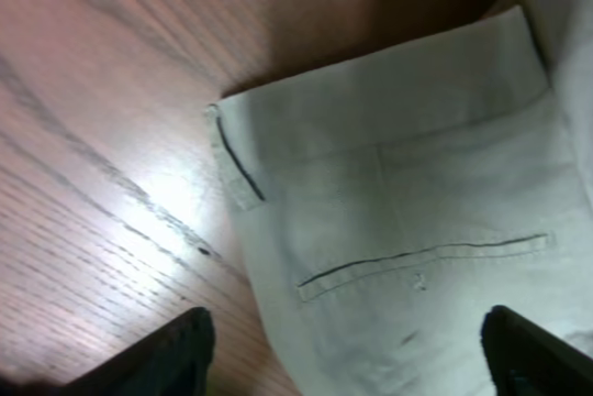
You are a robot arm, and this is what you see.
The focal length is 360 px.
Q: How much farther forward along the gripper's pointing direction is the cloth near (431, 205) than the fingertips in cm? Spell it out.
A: Twelve centimetres.
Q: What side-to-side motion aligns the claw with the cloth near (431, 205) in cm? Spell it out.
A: Five centimetres right.
